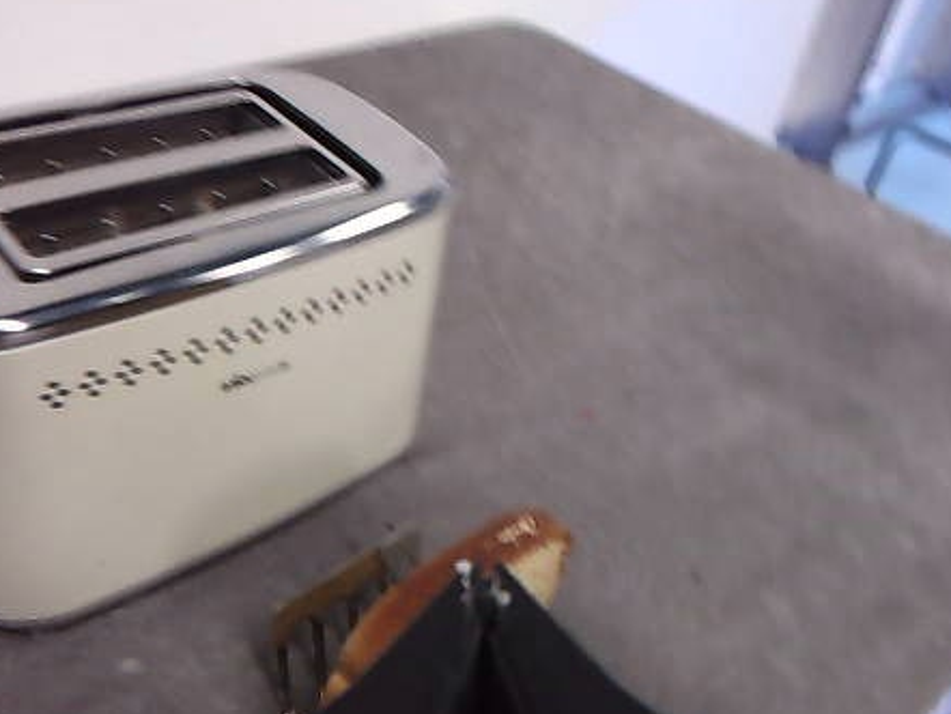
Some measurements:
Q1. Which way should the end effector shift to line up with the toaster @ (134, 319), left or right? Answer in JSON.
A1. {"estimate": "left"}

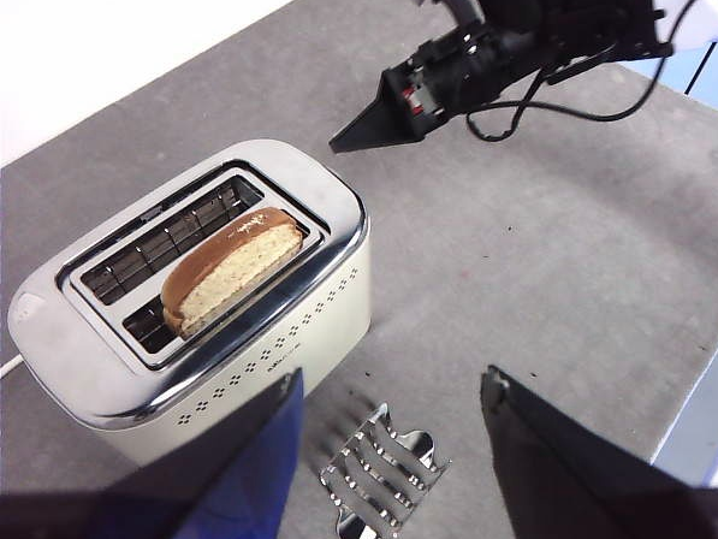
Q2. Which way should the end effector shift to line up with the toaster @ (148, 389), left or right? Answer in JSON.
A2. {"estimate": "left"}

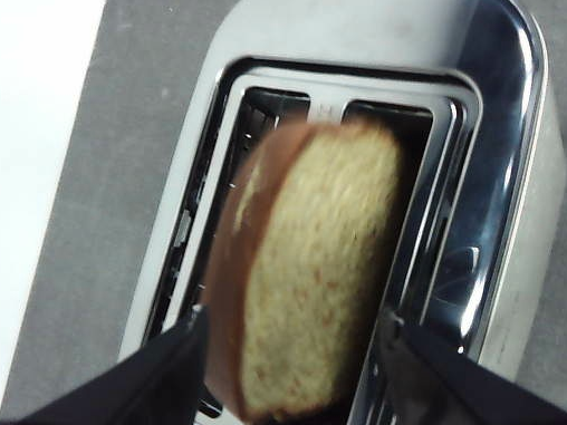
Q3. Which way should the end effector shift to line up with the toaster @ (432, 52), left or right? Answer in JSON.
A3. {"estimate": "right"}

